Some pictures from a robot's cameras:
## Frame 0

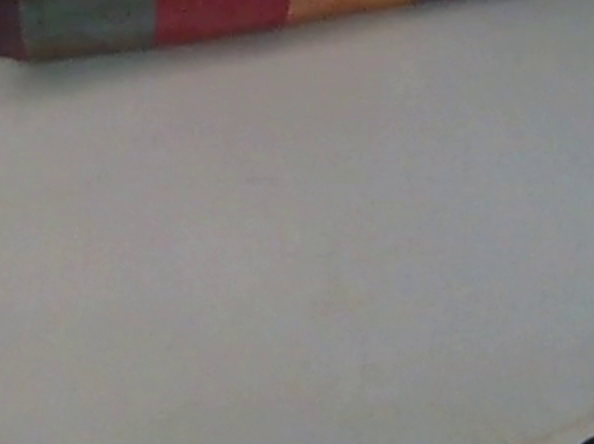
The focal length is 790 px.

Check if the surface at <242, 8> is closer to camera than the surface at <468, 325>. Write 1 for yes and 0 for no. 0
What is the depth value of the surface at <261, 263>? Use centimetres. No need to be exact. around 18 centimetres
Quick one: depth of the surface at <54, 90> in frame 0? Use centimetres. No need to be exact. around 21 centimetres
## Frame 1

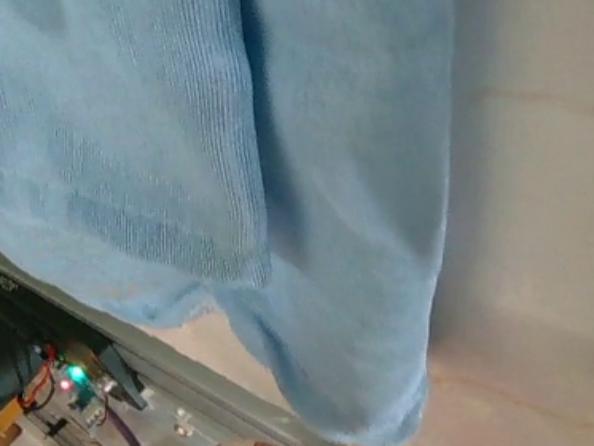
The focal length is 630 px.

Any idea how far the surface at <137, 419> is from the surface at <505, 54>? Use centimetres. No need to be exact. around 37 centimetres
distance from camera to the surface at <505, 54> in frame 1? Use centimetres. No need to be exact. around 6 centimetres
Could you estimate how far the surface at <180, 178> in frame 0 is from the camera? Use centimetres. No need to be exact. around 19 centimetres
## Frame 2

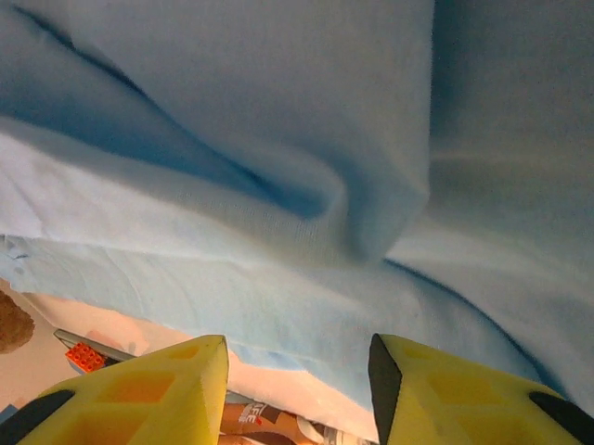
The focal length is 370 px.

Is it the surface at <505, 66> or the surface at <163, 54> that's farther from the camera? the surface at <163, 54>
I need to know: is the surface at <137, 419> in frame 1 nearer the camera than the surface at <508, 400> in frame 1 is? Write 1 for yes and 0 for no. 0
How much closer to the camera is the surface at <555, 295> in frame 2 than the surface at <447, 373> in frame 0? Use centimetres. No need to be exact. 4 centimetres
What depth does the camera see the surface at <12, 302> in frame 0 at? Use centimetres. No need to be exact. around 17 centimetres
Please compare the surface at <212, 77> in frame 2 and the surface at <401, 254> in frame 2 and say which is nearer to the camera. the surface at <212, 77> in frame 2
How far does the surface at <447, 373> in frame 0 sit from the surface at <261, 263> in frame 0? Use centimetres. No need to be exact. around 4 centimetres
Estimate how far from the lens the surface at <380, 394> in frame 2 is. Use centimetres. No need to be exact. around 8 centimetres
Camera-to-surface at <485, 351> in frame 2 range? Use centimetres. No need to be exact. around 14 centimetres
